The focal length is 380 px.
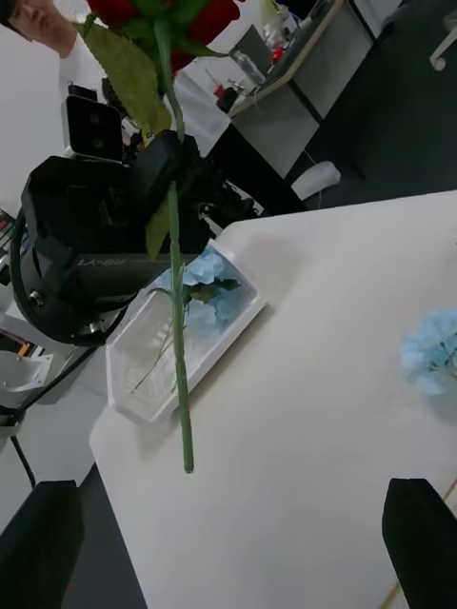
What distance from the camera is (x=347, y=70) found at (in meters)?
2.925

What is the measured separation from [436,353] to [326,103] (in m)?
3.091

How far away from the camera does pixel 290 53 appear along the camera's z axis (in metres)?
2.074

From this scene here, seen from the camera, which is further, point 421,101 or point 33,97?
point 421,101

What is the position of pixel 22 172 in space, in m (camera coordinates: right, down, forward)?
(-1.084, -0.718, 1.998)

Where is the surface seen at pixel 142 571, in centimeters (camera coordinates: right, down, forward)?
(-12.4, 40.5, 56.4)

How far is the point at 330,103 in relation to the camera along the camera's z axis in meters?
2.941

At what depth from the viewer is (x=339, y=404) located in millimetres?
475

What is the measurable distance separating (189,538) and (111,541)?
5.841ft

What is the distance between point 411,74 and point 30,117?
7.662 ft

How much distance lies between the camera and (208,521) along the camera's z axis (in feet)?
1.715

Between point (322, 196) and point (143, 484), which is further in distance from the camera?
point (322, 196)

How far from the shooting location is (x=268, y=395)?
0.581m

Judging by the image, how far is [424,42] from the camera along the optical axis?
2.524 metres

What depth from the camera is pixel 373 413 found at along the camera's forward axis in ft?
1.424

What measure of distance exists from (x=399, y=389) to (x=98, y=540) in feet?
7.256

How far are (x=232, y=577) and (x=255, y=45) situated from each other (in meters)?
2.553

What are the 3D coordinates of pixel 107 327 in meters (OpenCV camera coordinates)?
(-0.094, 0.018, 0.303)

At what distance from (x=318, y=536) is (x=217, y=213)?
104.0 cm

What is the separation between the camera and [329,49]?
2.809 meters

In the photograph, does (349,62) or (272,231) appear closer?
(272,231)

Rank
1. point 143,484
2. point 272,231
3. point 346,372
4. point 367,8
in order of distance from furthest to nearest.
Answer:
point 367,8 > point 272,231 > point 143,484 > point 346,372

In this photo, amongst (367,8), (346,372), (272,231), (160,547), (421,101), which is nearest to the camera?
(346,372)
